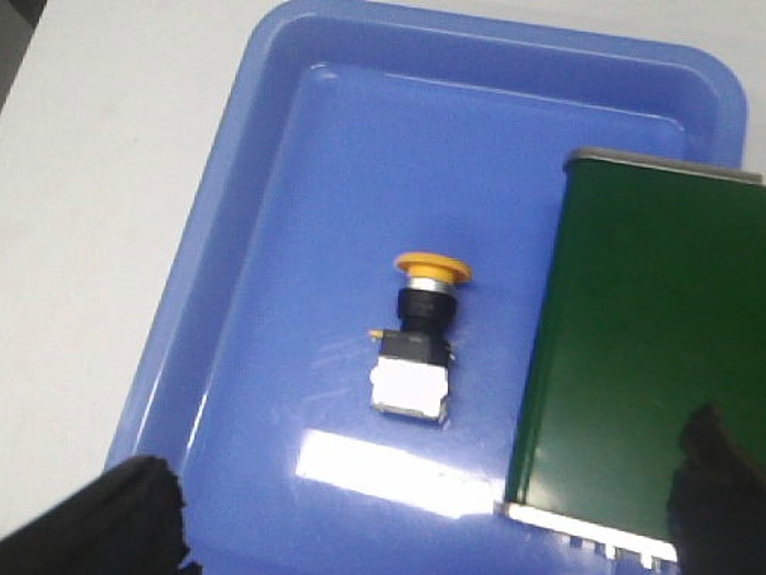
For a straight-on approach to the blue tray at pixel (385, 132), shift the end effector 0.017 m left and 0.032 m up.
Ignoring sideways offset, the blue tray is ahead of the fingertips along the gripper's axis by 0.321 m.
